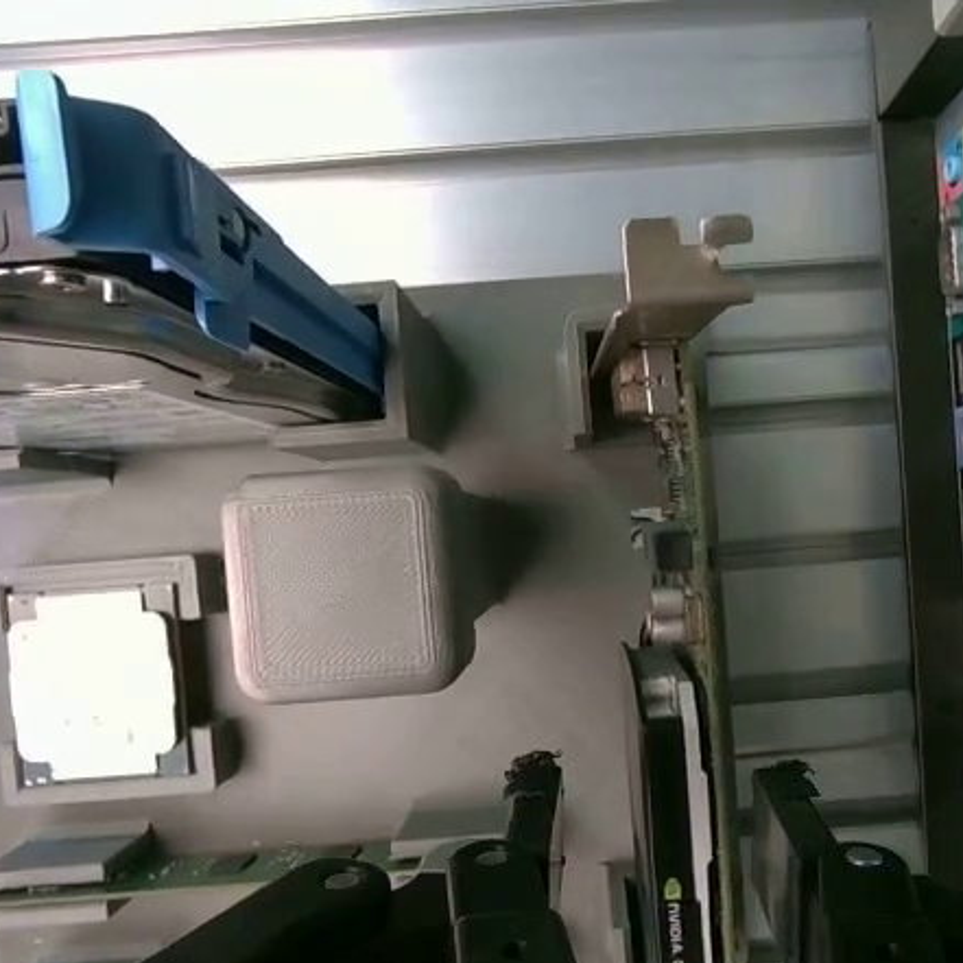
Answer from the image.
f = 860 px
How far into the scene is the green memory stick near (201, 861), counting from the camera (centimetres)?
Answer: ~24 cm
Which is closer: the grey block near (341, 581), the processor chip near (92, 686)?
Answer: The grey block
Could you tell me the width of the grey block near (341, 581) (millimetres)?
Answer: ~30 mm
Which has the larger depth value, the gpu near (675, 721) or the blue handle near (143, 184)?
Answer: The gpu
